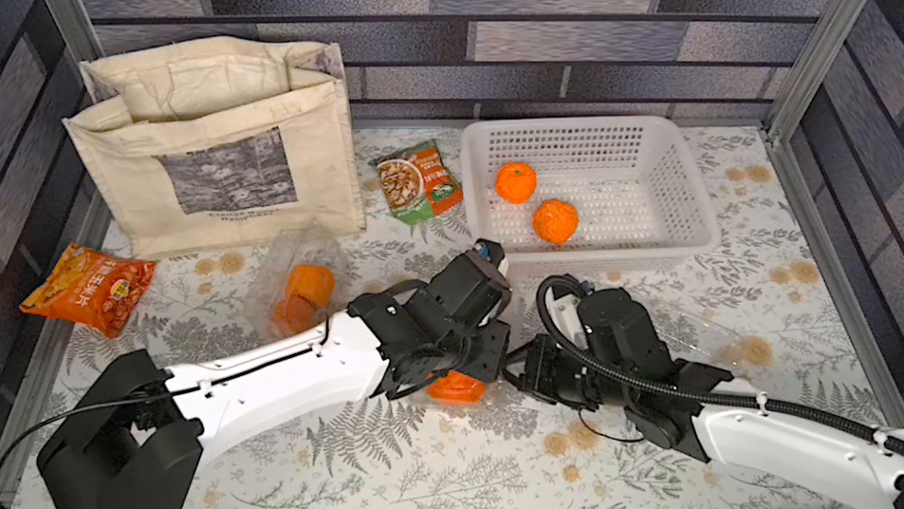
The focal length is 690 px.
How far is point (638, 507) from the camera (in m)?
0.830
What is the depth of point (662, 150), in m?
1.096
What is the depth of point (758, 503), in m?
0.832
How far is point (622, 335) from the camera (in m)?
0.664
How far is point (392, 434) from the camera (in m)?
0.888
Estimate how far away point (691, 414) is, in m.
0.611
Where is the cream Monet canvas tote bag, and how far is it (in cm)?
(218, 141), 88.4 cm
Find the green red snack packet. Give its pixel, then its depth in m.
(417, 185), 1.136 m
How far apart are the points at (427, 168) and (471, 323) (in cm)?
50.5
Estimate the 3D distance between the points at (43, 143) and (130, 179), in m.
0.200
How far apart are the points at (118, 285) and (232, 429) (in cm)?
59.9
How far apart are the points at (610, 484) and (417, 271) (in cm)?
39.1
